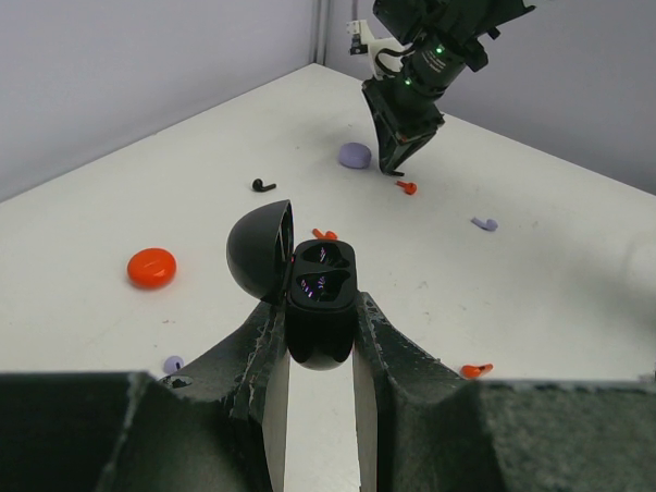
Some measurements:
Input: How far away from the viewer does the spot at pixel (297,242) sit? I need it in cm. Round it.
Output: roughly 51 centimeters
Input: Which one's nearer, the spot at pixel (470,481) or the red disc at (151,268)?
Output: the spot at pixel (470,481)
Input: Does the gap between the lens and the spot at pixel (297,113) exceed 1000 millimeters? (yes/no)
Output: no
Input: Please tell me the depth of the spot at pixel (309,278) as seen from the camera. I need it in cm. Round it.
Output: roughly 13 centimeters
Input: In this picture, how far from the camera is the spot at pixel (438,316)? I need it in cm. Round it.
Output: roughly 45 centimeters
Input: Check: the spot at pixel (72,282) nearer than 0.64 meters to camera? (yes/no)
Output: yes
